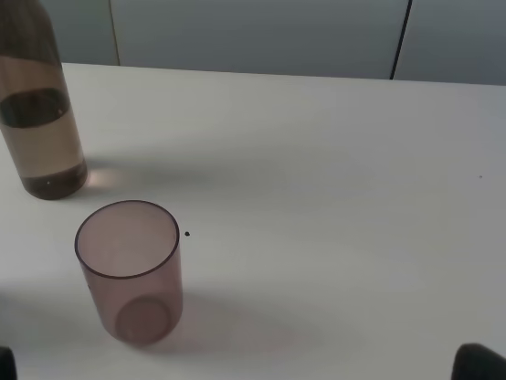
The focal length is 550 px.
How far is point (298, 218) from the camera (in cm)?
50.8
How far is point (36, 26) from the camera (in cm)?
42.1
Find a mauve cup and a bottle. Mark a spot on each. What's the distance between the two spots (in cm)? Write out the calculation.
Mauve cup: pixel (127, 242), depth ≈ 39.7 cm
Bottle: pixel (11, 45), depth ≈ 41.6 cm
Difference in the image plane ≈ 17.0 cm
Depth difference = 41.6 − 39.7 = 1.9 cm
Straight-line distance = √(difference in the image plane² + depth difference²) = √(17.0² + 1.9²) = 17.1 cm
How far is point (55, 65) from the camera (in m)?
0.46
